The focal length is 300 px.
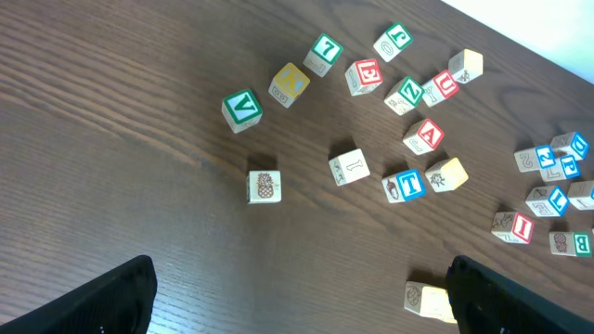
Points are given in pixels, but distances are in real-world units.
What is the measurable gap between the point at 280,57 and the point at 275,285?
254mm

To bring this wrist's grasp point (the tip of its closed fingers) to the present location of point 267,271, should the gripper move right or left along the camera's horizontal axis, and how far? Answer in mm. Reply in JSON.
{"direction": "left", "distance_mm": 31}

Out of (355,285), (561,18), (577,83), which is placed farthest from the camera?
(577,83)

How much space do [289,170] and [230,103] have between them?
94 millimetres

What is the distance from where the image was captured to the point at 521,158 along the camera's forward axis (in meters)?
0.419

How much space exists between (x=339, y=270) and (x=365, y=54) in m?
0.268

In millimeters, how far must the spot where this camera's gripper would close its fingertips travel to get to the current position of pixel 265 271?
225

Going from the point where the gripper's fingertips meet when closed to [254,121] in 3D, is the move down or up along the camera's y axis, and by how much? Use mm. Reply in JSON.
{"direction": "up", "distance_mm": 81}

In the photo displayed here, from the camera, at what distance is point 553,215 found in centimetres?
39.9

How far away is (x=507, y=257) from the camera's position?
0.393m

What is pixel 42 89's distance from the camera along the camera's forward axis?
0.279 m

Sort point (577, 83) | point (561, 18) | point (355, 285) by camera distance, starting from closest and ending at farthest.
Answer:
point (355, 285)
point (561, 18)
point (577, 83)

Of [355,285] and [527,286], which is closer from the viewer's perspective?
[355,285]

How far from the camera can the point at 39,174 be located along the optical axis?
0.267 m

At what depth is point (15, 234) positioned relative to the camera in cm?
25.5

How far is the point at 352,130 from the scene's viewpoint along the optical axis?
362 mm

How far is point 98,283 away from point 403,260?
0.334 meters

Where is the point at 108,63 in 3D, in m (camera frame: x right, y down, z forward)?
(-0.192, -0.104, 0.299)

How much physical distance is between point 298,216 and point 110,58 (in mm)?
250

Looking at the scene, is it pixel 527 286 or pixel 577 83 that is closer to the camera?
pixel 527 286

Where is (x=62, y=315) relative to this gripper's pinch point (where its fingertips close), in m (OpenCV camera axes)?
(-0.048, -0.003, -0.034)

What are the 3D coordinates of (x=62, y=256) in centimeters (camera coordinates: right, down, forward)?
(-20.7, 7.8, 26.1)

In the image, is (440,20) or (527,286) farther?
(440,20)

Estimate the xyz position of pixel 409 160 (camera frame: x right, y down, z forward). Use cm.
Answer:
(13.8, -0.9, 37.7)

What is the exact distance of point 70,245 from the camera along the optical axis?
0.264 m

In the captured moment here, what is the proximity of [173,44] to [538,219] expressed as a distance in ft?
1.720

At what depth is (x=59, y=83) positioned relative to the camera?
0.933ft
